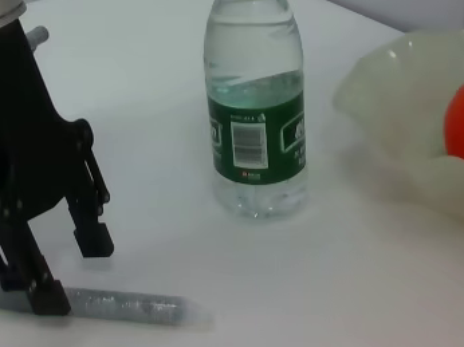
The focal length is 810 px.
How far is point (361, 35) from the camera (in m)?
0.76
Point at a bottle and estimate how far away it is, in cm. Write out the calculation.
Pixel: (252, 44)
Opposite edges: (206, 75), (302, 72)
Size in the image = sqrt((302 - 206)^2 + (75 - 72)^2) = 96 px
Physical size: about 5.7 cm
Distance from the camera = focal length * physical size / size in the image = 810 * 5.7 / 96 = 48.1 cm
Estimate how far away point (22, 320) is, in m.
0.45
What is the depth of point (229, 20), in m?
0.47
